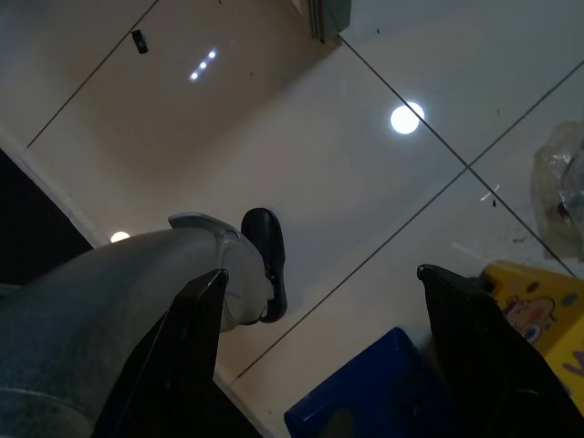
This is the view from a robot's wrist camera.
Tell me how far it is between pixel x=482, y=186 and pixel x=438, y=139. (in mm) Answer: approximately 106 millimeters
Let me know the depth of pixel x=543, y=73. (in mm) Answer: approximately 584 millimeters
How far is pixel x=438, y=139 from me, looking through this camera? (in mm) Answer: approximately 607 millimeters
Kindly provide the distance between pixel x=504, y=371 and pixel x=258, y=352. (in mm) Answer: approximately 642 millimeters
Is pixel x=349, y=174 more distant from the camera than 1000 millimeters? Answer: no
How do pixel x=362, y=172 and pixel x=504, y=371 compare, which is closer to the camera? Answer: pixel x=504, y=371
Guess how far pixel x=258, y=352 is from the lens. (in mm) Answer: approximately 665 millimeters
